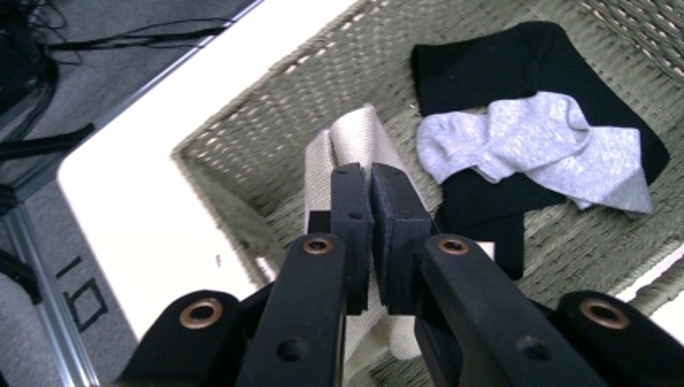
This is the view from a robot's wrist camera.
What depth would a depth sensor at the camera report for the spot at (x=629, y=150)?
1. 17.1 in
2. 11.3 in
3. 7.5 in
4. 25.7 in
2.
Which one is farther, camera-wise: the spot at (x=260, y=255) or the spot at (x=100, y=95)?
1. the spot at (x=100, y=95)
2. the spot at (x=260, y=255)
1.
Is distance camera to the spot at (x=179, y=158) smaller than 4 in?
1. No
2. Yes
1.
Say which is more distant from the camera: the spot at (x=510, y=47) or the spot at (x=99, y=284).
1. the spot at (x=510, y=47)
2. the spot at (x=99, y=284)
2.
